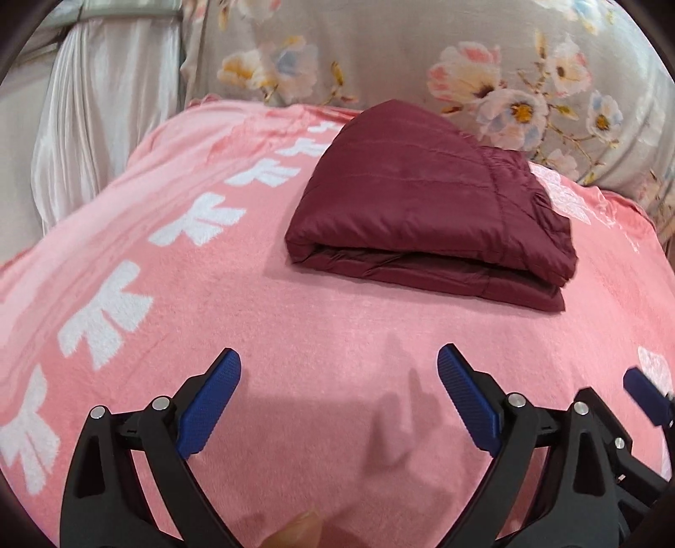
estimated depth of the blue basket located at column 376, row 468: blue basket not found
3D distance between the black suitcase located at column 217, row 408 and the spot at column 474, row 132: not found
far object the spot at column 520, row 138 vs the pink blanket located at column 320, row 337: the spot at column 520, row 138
maroon quilted garment position in the image: column 430, row 202
